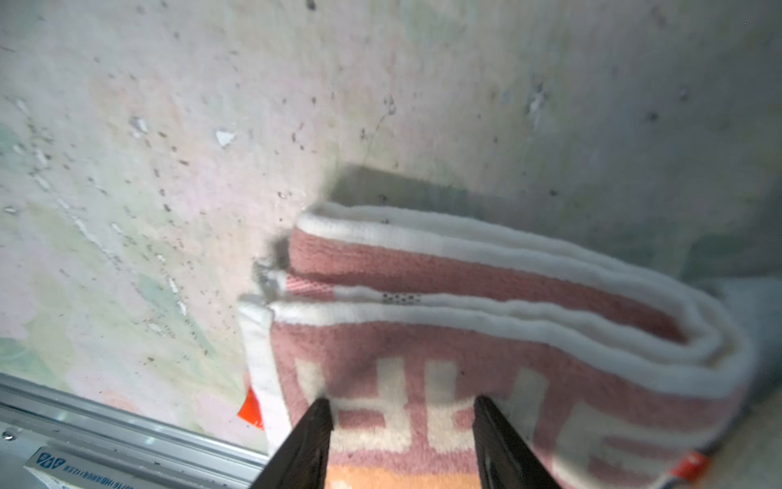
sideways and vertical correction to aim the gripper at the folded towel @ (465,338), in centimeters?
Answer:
1.9 right, 3.4 up
